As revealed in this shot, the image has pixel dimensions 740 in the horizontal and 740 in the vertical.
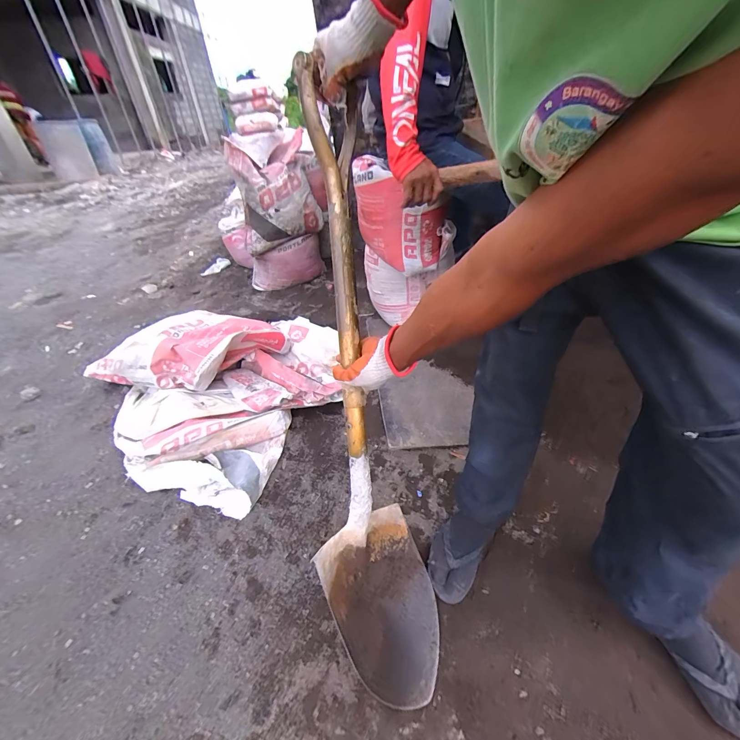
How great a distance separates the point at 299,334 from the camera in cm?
127.3

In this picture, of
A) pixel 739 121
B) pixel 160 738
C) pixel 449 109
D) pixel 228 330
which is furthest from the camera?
pixel 228 330

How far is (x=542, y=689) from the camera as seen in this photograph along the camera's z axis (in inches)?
22.20

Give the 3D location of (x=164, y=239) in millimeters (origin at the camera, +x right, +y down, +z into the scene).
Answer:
(-1380, -881, 2286)

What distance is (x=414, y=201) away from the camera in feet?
2.570

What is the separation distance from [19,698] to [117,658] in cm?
15.3

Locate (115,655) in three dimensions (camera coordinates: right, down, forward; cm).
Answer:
(-46.8, 52.6, 62.5)

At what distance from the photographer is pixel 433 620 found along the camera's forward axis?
2.080ft

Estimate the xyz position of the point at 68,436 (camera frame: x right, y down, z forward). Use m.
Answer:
(-0.912, 0.201, 1.025)

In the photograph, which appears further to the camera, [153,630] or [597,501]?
[597,501]

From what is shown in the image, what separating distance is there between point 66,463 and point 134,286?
1.153 m

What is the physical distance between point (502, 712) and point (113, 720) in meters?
0.637

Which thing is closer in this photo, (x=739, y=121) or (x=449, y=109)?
(x=739, y=121)

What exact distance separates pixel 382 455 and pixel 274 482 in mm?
292

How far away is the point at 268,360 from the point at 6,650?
80.7cm

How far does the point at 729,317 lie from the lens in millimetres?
320

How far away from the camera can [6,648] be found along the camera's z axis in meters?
0.635

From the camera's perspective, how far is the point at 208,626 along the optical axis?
2.142 feet

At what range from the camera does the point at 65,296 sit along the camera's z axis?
1802 millimetres

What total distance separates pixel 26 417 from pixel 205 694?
3.506 feet

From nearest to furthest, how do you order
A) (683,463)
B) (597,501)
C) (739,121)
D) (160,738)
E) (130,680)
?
(739,121)
(683,463)
(160,738)
(130,680)
(597,501)

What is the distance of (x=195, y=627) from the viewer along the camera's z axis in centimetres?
65.2

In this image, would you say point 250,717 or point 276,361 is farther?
point 276,361
